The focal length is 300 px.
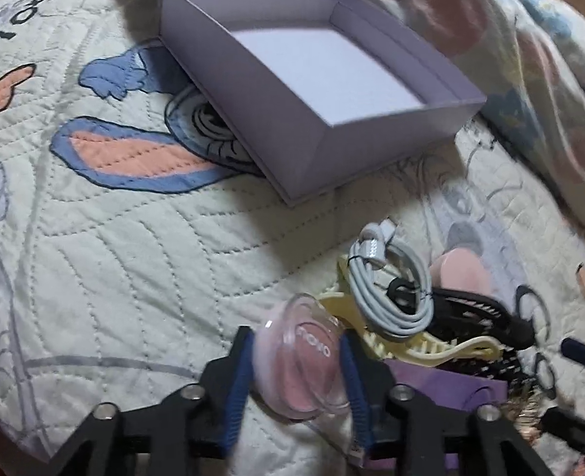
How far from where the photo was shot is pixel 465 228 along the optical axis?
214 mm

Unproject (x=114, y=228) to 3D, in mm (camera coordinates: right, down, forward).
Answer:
(-84, -6, 123)

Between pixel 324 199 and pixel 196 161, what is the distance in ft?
0.257

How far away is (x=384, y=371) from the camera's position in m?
0.085

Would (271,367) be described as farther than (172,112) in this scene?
No

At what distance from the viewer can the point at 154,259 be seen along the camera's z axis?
0.405 ft

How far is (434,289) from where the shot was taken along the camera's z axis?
0.153 metres

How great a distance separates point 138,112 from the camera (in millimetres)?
165

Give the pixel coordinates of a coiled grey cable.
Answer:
[393, 290]

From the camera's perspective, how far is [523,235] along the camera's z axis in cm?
25.6

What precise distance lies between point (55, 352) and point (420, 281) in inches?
7.01

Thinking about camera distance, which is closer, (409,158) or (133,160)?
(133,160)

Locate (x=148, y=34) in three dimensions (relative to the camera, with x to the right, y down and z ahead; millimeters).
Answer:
(-132, -192, 206)

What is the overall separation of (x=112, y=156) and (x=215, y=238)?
0.261ft

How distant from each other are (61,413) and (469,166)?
359 mm

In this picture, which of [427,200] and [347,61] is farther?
[347,61]

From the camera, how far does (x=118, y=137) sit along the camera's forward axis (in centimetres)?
15.0

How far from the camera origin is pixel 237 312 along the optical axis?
0.418 feet
